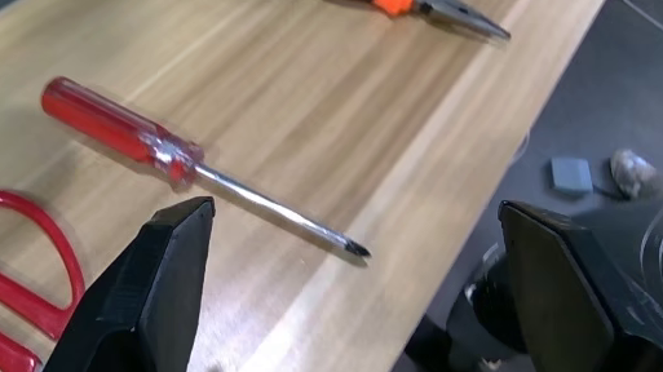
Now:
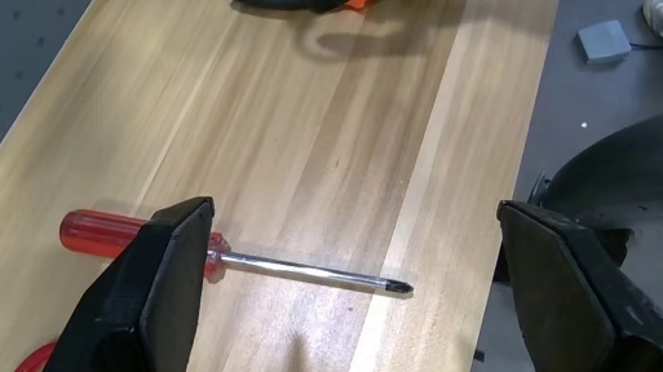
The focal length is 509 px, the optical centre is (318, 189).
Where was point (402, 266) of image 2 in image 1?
[365, 234]
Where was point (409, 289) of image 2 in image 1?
[367, 255]
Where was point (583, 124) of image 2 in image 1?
hidden
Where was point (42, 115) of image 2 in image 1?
out of view
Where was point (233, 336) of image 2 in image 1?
hidden
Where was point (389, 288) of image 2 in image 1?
[348, 248]
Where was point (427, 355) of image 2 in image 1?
[363, 323]
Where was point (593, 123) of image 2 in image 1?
hidden
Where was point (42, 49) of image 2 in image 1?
out of view
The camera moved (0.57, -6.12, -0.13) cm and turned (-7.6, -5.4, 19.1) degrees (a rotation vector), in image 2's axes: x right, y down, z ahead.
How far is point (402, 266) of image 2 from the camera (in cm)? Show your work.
Same point in image 1: (365, 234)
Lens distortion: small
With the camera's turn undone = (365, 234) rotated by (7.6, 5.4, -19.1) degrees = (414, 142)
Disparity in y = 142 − 266 = -124 px
Pixels from centre = 142 − 189 = -47 px
Depth = (focal length × move down − pixels from centre × move ahead) / disparity = (509 × (-6.12) − (-47) × (-0.13)) / (-124) = (-3115.08 − 6.11) / (-124) = -3121.19 / (-124) = 25.2 cm
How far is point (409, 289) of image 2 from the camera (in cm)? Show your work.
Same point in image 1: (367, 255)
Lens distortion: small
With the camera's turn undone = (367, 255) rotated by (7.6, 5.4, -19.1) degrees = (423, 161)
Disparity in y = 161 − 289 = -128 px
Pixels from centre = 161 − 189 = -28 px
Depth = (focal length × move down − pixels from centre × move ahead) / disparity = (509 × (-6.12) − (-28) × (-0.13)) / (-128) = (-3115.08 − 3.64) / (-128) = -3118.72 / (-128) = 24.4 cm
